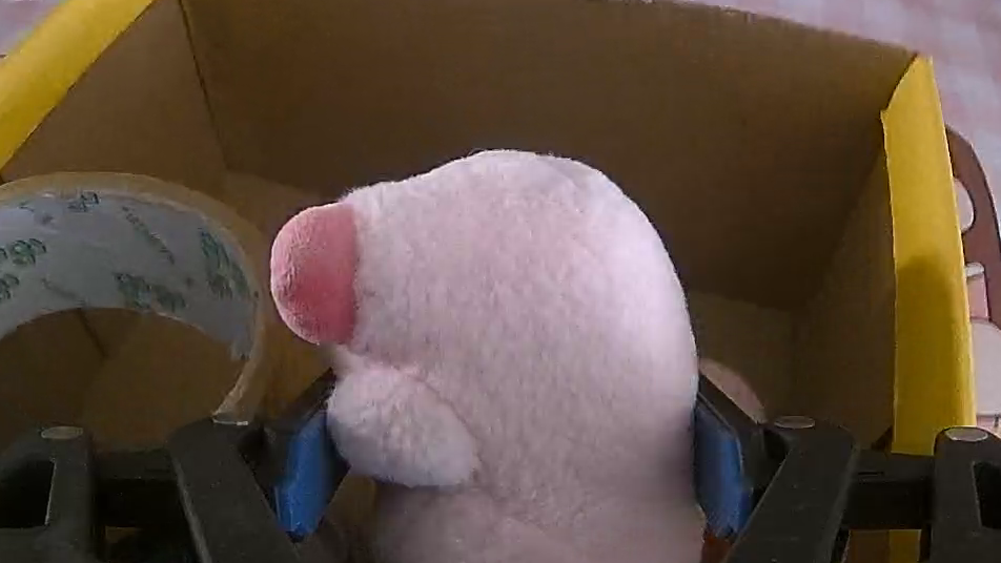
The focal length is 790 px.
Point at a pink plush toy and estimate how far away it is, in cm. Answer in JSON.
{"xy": [518, 342], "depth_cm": 10.8}
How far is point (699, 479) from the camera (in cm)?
11.0
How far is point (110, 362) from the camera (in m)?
0.246
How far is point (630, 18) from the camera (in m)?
0.204
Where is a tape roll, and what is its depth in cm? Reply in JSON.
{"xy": [56, 300], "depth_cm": 16.7}
